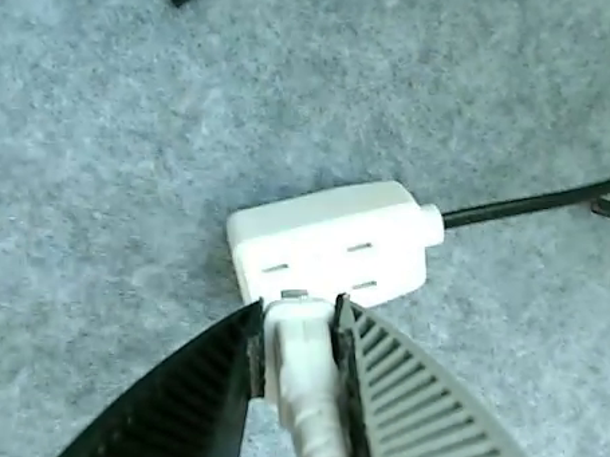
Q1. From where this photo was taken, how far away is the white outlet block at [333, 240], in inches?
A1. Looks like 6.0 in.

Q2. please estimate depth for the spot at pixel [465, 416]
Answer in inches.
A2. Somewhere near 3.6 in.

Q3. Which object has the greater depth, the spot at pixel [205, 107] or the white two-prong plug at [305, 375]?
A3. The spot at pixel [205, 107] lies farther out.

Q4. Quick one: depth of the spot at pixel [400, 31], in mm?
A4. Roughly 158 mm from the viewpoint.

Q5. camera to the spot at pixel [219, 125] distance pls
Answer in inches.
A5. Maybe 6.1 in.

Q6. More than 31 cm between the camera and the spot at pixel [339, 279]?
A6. no

